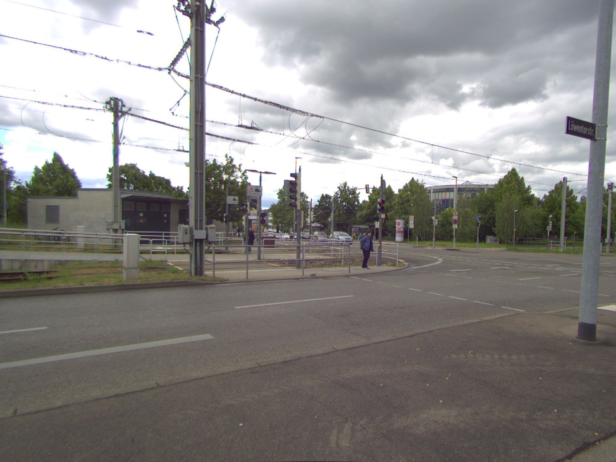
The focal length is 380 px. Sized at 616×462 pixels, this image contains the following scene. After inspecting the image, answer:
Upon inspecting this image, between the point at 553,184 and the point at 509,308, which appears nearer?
the point at 509,308

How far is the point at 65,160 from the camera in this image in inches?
1687

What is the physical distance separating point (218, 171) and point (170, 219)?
599 centimetres

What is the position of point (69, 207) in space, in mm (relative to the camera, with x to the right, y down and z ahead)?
(-17413, -1639, 28217)

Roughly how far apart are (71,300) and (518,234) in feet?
241

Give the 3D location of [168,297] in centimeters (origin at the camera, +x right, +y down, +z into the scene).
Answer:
(-294, 134, 806)

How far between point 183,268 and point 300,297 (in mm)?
6619

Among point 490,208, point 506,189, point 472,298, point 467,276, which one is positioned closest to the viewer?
point 472,298

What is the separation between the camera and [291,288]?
30.8 ft

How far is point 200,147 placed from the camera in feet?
37.1

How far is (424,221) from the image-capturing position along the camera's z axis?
6116 centimetres

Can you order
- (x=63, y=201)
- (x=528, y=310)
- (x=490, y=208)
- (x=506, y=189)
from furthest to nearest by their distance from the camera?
(x=490, y=208) > (x=506, y=189) > (x=63, y=201) > (x=528, y=310)

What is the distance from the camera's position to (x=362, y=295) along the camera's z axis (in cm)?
856

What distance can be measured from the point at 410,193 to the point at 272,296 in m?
68.2

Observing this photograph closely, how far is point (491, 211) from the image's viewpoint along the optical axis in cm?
6227

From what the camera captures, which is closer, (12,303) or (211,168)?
(12,303)

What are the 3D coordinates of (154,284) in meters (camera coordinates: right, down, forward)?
(-3.90, 1.30, 9.75)

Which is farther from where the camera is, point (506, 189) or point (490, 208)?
point (490, 208)

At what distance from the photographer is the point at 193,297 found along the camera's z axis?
8.06 metres

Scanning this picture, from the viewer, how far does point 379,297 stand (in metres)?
8.39

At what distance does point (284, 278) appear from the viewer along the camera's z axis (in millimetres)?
11239

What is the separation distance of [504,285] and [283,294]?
21.4ft

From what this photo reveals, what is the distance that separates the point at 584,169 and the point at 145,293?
328 inches
